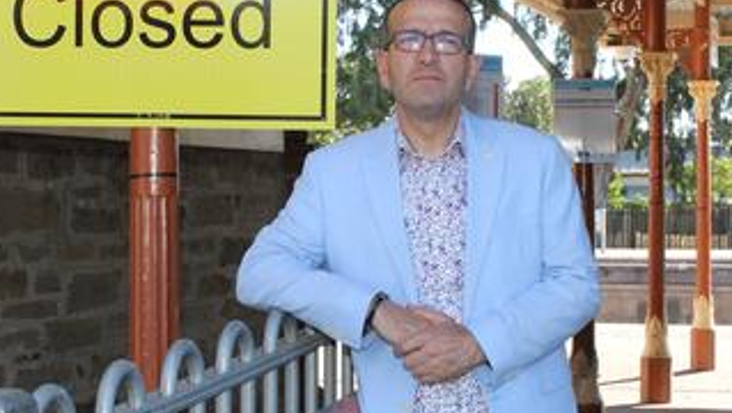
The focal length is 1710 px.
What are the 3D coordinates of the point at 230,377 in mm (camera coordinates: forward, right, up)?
(2958, -233, -294)

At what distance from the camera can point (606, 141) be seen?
9.90 m

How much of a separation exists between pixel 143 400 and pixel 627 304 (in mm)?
22504

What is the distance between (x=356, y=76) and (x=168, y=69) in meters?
32.8

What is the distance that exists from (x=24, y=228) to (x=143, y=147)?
118 inches

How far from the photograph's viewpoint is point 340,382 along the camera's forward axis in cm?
391

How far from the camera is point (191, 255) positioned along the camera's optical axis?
8.05 meters

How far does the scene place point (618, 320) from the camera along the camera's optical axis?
24.8 meters

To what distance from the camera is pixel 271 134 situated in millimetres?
9019

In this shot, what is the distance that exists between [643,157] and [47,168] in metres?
39.8

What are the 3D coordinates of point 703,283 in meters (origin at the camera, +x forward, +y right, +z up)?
(16.07, 3.18, -0.72)

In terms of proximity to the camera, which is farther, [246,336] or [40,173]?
[40,173]

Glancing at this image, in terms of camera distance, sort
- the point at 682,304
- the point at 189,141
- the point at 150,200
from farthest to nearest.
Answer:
1. the point at 682,304
2. the point at 189,141
3. the point at 150,200

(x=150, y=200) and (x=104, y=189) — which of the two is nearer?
(x=150, y=200)

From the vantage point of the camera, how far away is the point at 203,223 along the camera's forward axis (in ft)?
26.8

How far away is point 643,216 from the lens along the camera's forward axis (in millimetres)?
35700

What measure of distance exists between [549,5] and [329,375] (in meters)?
9.75

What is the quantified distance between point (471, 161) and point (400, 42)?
0.80 feet

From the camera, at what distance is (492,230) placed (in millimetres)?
2944

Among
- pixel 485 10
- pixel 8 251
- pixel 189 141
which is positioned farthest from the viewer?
pixel 485 10

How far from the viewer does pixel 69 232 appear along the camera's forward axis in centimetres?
680

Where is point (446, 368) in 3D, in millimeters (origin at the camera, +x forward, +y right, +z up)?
(2803, 132, -265)
